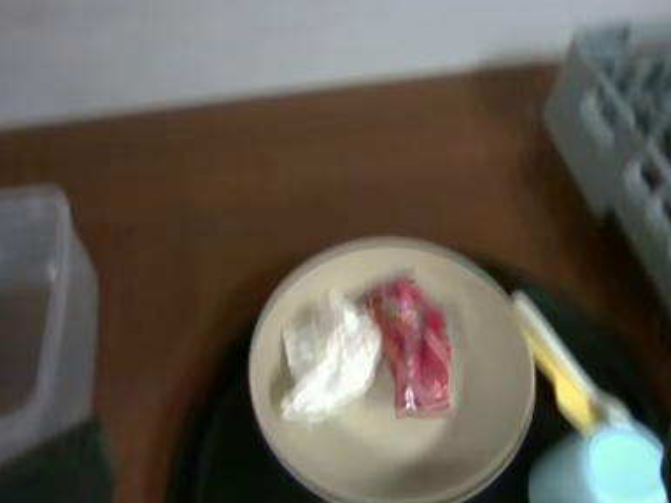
Query: Work out which of the spot at (93, 440) and the spot at (107, 247) is closer to the camera. Answer in a sentence.
Result: The spot at (93, 440) is nearer.
Query: Range to the spot at (9, 340) in millimeters? Answer in a sentence.
Result: I'd say 479 mm.
Query: what is distance of the spot at (421, 247) to the camera
Give it in millimeters. Answer in a sentence.
Result: I'd estimate 458 mm.
Query: Where along the depth axis is the spot at (538, 125), counting from the camera in millimeters? Answer in a sentence.
Result: That's 609 mm.
Query: Between the spot at (93, 440) and the spot at (421, 247), how far is it in millimeters? Tell me briefly.
Result: Around 381 mm.
